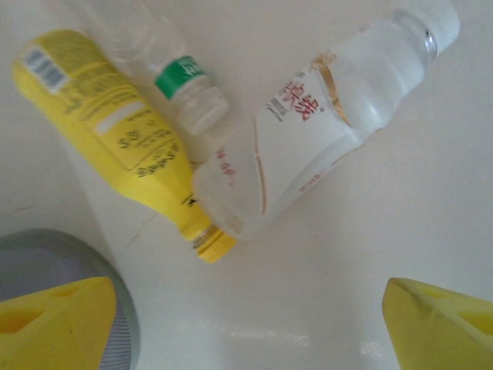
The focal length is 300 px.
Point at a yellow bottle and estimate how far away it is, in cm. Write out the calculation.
Position in the image: (62, 72)
Opposite edges: (83, 155), (145, 101)
Apparent size = √((145 - 83)² + (155 - 101)²) = 82 px
True size ≈ 6.1 cm
Distance from the camera = focal length · true size / apparent size = 300 · 6.1 / 82 = 22.3 cm
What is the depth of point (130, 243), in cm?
30.0
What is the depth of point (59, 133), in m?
0.30
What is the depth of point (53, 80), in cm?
20.9
